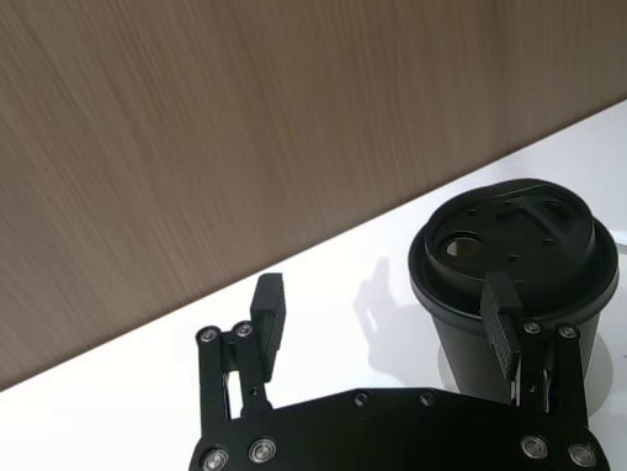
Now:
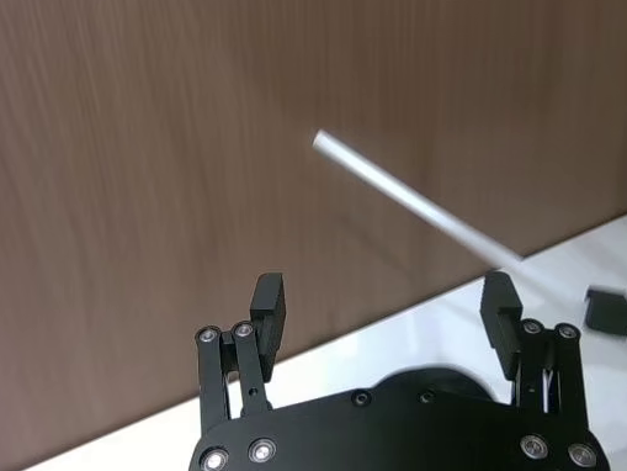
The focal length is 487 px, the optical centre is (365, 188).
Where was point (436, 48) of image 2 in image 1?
out of view
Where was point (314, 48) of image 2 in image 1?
out of view
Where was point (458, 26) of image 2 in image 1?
out of view
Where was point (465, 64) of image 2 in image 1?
out of view
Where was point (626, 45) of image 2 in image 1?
out of view
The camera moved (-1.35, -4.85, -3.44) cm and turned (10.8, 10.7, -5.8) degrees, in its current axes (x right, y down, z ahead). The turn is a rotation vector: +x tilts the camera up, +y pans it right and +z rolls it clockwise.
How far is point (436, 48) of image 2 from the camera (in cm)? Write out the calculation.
Same point in image 1: out of view, so can't triangulate
Depth ≈ 39.2 cm
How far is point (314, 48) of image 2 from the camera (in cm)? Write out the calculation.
Same point in image 1: out of view, so can't triangulate
Depth ≈ 33.2 cm
